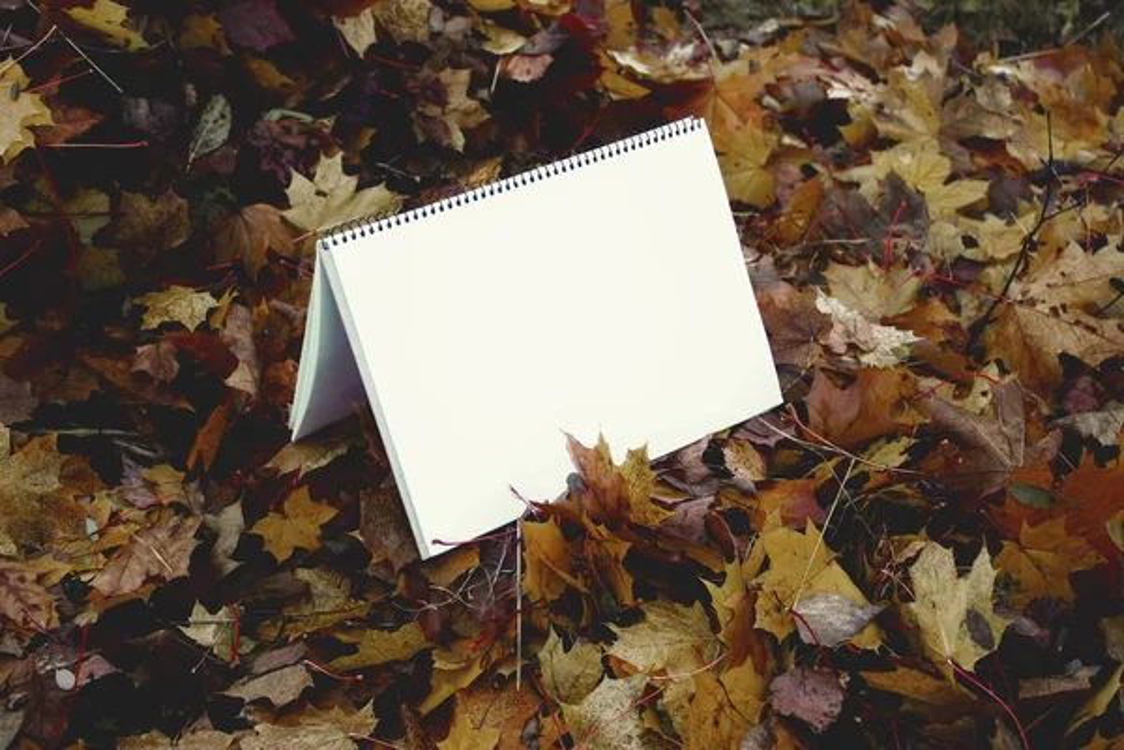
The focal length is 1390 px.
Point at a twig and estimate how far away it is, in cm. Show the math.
Location: (1021, 250)
Opposite edges: (969, 355), (1048, 109)
Apparent size = √((1048 − 969)² + (355 − 109)²) = 258 px
Real size ≈ 23.0 cm
Distance from the camera = focal length × real size / apparent size = 1390 × 23.0 / 258 = 123.9 cm
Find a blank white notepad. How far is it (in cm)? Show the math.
Location: (538, 327)
Opposite edges: (291, 424), (740, 252)
Apparent size = √((740 − 291)² + (424 − 252)²) = 481 px
Real size ≈ 34.8 cm
Distance from the camera = focal length × real size / apparent size = 1390 × 34.8 / 481 = 100.6 cm
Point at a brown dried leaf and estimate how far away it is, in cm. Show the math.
Location: (150, 555)
Opposite edges: (100, 591), (199, 520)
Apparent size = √((199 − 100)² + (591 − 520)²) = 122 px
Real size ≈ 9.1 cm
Distance from the camera = focal length × real size / apparent size = 1390 × 9.1 / 122 = 103.7 cm
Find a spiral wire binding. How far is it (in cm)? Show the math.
Location: (502, 186)
Opposite edges: (323, 242), (701, 122)
Apparent size = √((701 − 323)² + (242 − 122)²) = 397 px
Real size ≈ 26.6 cm
Distance from the camera = focal length × real size / apparent size = 1390 × 26.6 / 397 = 93.1 cm
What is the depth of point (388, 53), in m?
1.279
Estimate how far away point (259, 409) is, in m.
1.099
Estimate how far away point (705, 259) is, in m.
1.069
